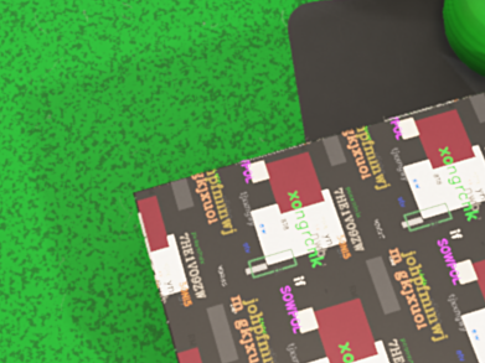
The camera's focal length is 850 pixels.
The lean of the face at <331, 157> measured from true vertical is 90°.
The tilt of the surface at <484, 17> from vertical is 39°.
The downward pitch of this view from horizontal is 68°.
